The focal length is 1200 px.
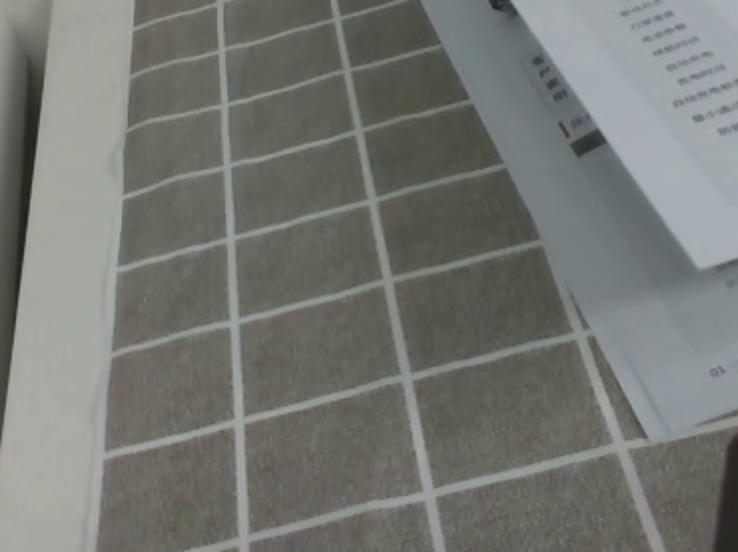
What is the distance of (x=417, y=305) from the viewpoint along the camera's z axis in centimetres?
34.9

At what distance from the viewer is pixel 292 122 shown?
0.427 metres

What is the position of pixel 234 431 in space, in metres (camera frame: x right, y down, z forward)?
(-0.037, 0.043, 0.331)

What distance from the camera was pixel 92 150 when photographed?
44.4cm

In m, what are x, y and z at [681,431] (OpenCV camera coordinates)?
(0.076, 0.038, 0.298)

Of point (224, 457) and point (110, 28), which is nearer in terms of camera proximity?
point (224, 457)

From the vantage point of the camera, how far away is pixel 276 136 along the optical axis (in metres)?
0.423

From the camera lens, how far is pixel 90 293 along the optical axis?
15.22 inches

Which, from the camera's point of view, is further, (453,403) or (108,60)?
(108,60)

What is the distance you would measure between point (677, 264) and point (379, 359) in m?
0.086

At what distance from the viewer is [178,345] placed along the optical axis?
0.360 metres

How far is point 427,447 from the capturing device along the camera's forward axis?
312mm

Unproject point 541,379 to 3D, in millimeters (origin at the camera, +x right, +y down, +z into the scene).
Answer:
(45, 27, 319)

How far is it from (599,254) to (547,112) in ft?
0.230

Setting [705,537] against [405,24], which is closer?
[705,537]

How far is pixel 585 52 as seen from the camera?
0.359 meters

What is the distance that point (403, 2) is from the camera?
18.36 inches

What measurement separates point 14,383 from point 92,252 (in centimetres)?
5.6

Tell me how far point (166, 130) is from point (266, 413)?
15.0 centimetres

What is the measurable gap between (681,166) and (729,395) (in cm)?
6.0
